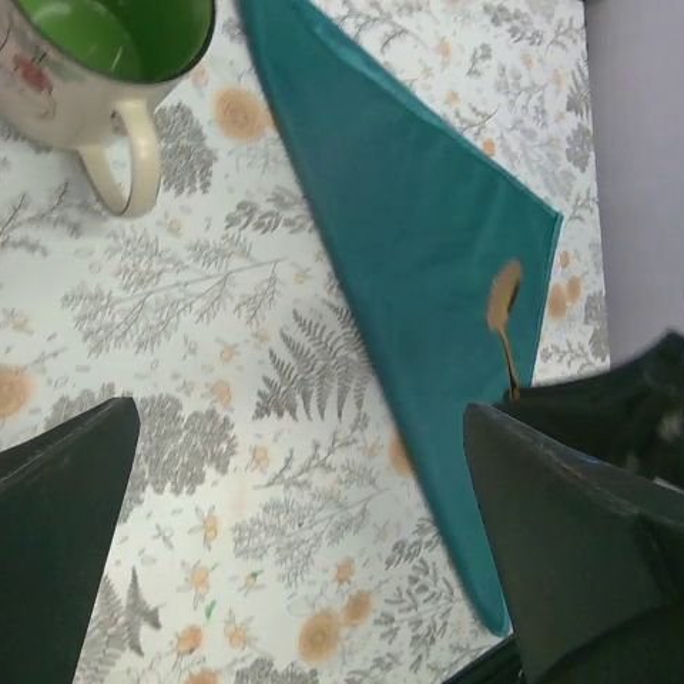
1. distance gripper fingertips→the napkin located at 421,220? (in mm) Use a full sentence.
Measured from the fingertips, the napkin located at 421,220 is 404 millimetres away.
